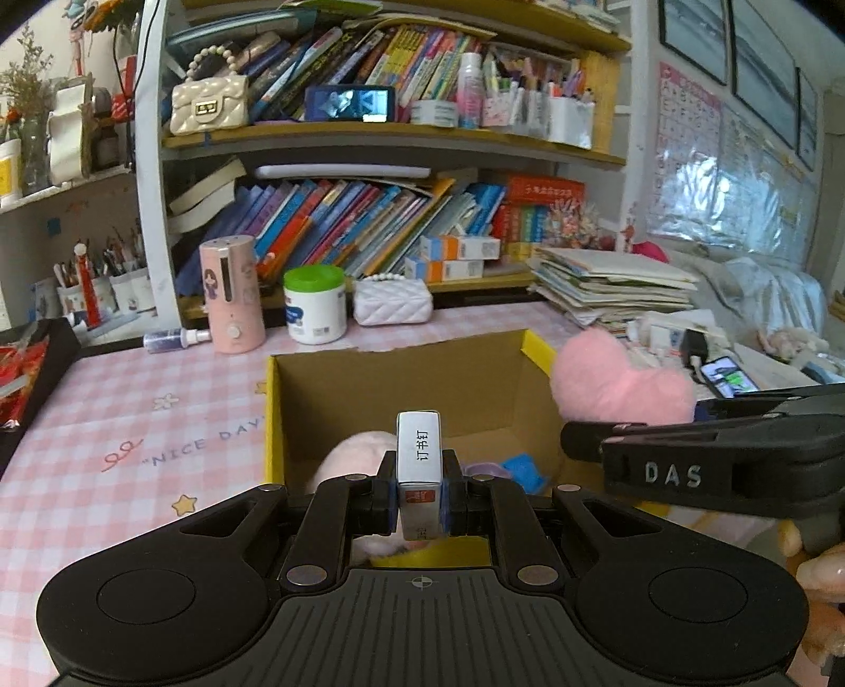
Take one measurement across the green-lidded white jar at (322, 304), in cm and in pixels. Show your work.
Real size ≈ 9.3 cm
Endpoints: (284, 305), (346, 304)
Apparent size = sqrt((346 - 284)^2 + (305 - 304)^2) = 62 px
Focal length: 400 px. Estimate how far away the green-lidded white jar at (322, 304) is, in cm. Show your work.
Depth = focal length * real size / apparent size = 400 * 9.3 / 62 = 60.0 cm
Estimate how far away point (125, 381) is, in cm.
46.3
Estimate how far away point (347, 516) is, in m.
0.082
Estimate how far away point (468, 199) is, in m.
0.750
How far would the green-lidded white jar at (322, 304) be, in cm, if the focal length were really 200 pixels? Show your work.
Depth = focal length * real size / apparent size = 200 * 9.3 / 62 = 30.0 cm
